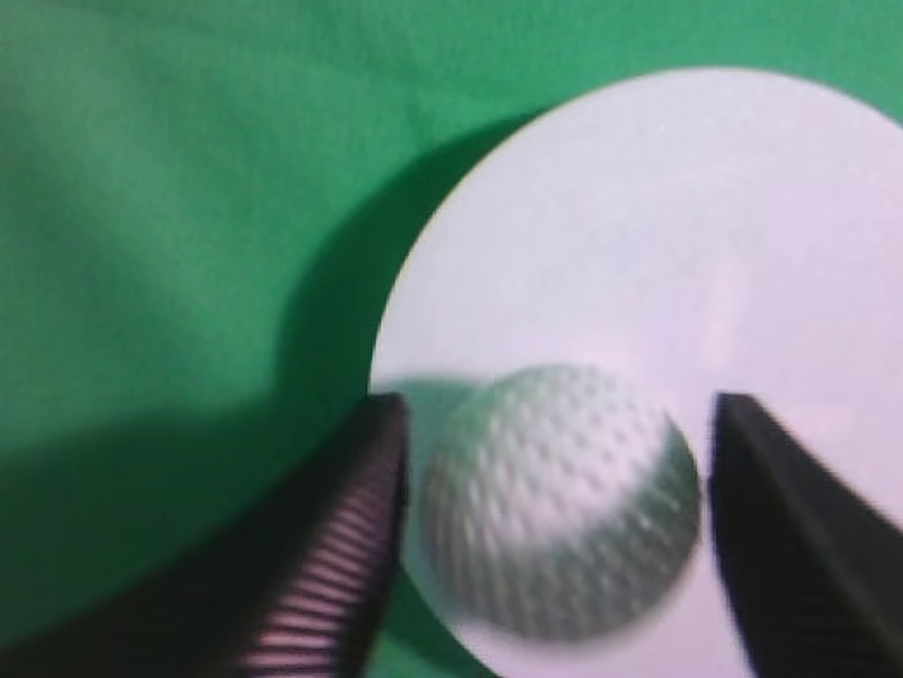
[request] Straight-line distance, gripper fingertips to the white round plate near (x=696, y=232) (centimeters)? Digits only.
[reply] 5.4
